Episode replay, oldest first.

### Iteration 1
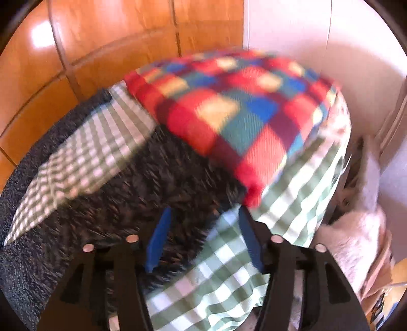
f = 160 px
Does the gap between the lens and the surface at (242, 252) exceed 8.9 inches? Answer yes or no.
No.

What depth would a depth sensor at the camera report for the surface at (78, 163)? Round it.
10 inches.


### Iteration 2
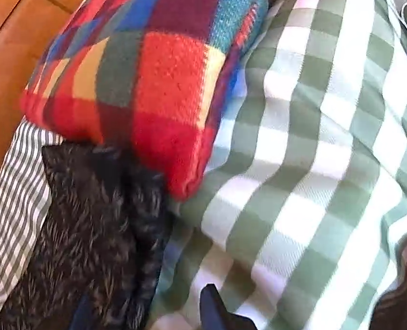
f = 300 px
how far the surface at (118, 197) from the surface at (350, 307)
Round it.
5 inches.

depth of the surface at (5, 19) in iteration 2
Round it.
18 inches.

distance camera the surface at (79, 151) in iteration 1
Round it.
11 inches.


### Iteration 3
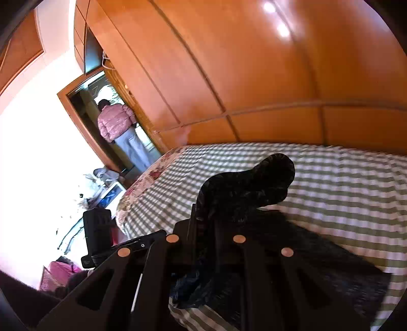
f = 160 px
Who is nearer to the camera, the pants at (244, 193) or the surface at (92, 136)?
The pants at (244, 193).

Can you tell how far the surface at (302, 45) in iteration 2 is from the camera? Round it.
5 inches.


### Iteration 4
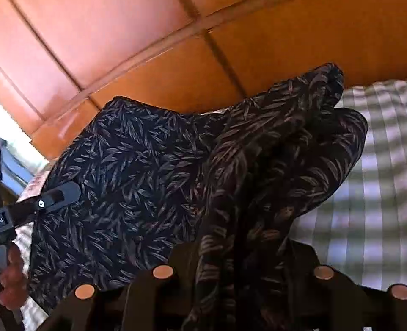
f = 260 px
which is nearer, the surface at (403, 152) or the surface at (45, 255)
The surface at (403, 152).

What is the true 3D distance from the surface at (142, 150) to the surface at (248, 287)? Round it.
7 inches.

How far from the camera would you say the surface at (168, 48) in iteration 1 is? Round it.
18 inches.


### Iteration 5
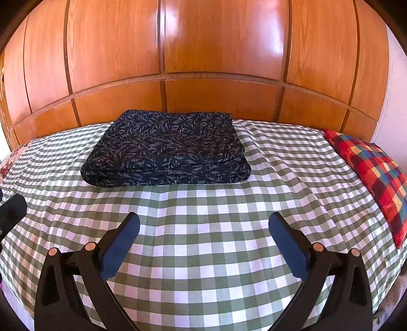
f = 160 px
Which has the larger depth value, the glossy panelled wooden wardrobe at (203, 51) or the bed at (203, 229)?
The glossy panelled wooden wardrobe.

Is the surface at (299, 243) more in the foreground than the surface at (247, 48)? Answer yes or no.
Yes.

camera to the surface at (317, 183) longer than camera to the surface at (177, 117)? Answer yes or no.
No.

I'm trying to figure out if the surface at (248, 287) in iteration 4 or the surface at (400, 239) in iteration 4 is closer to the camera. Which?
The surface at (248, 287) in iteration 4.

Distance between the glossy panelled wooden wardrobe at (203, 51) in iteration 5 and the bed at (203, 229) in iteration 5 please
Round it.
18 inches.

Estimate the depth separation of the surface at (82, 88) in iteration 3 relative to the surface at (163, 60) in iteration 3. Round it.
50 inches.

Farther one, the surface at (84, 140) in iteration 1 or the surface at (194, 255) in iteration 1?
The surface at (84, 140) in iteration 1.

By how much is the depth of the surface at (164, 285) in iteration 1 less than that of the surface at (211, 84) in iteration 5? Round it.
12 inches.

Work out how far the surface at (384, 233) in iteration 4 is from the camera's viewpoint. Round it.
6 inches.

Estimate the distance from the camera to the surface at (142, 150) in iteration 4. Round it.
10 inches.

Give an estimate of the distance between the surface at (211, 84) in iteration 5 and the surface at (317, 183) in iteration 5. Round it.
16 inches.

